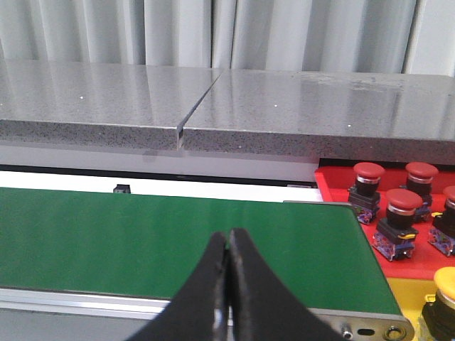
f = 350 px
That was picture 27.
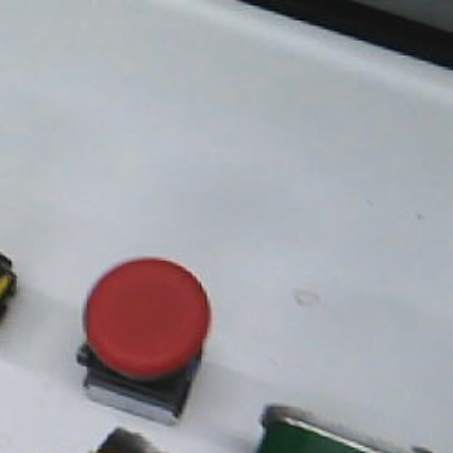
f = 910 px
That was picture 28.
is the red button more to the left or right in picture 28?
left

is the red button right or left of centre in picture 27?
right

